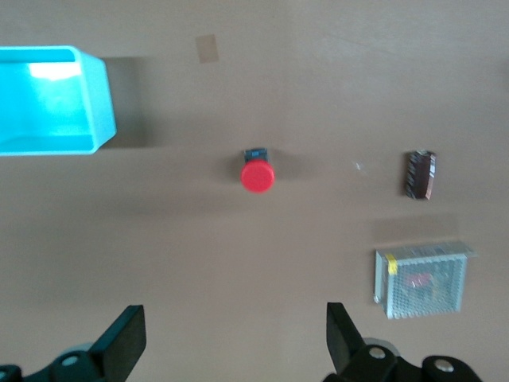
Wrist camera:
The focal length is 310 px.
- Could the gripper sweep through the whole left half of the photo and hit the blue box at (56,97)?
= yes
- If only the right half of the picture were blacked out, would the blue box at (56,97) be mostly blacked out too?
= no
